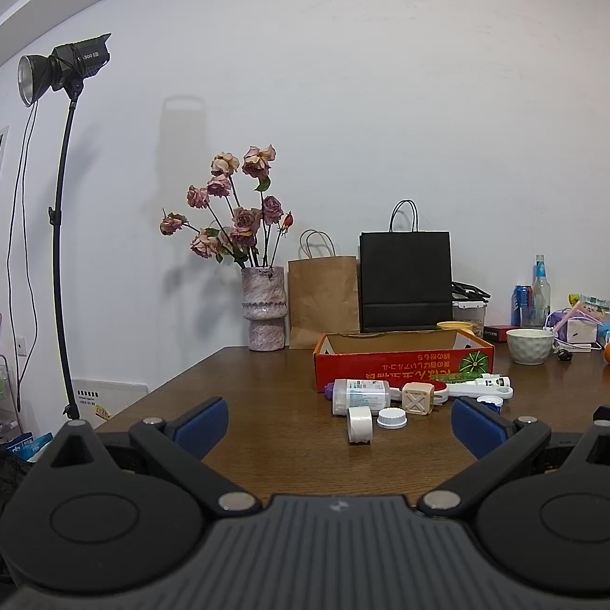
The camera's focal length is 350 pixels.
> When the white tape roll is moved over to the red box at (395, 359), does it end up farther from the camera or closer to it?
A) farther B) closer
A)
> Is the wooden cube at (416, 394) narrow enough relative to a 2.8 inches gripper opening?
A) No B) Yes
B)
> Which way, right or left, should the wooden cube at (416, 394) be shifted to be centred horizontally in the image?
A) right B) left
B)
